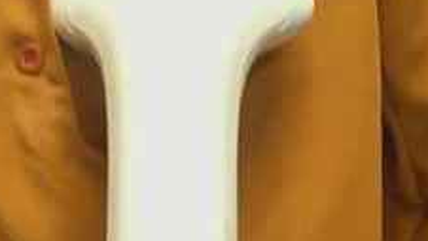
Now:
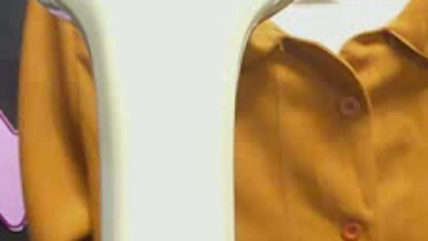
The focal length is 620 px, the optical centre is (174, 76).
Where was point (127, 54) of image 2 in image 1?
moved
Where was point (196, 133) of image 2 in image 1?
moved
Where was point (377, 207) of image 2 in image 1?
out of view
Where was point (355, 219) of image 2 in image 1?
out of view
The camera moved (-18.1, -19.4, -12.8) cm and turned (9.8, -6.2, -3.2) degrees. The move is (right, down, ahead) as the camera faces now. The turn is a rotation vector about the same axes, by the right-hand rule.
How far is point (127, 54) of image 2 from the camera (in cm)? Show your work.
Match in image 1: it moved, so can't triangulate
Estimated depth: about 14.5 cm
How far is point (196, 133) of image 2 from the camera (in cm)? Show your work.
Match in image 1: it moved, so can't triangulate
Estimated depth: about 14.0 cm
